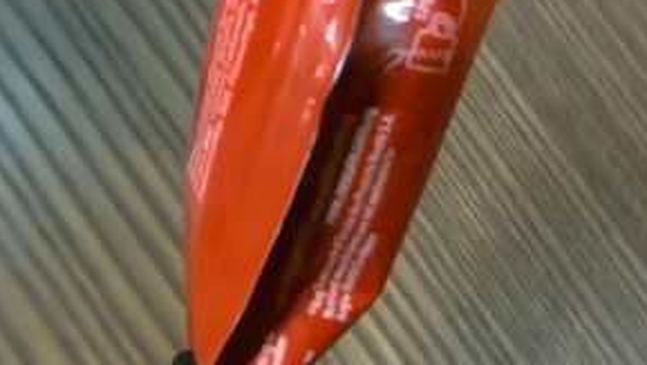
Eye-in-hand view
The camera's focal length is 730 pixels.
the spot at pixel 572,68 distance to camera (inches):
7.1
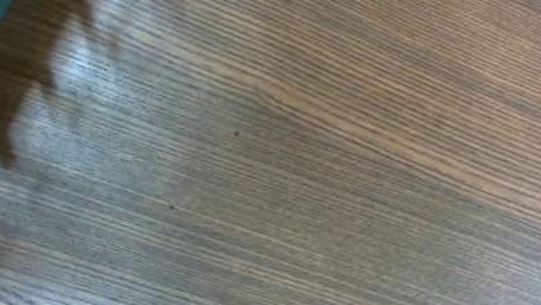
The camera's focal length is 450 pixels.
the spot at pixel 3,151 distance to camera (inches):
8.2
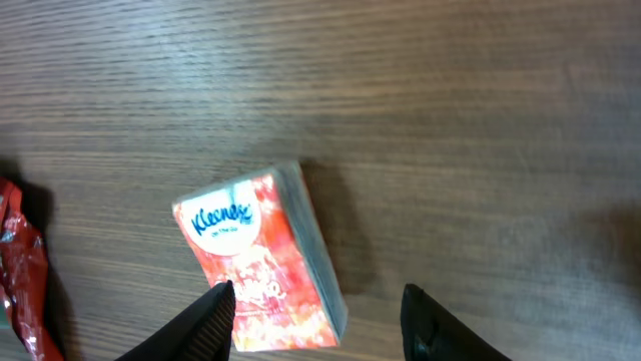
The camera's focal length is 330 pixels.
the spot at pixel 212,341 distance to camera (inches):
3.0
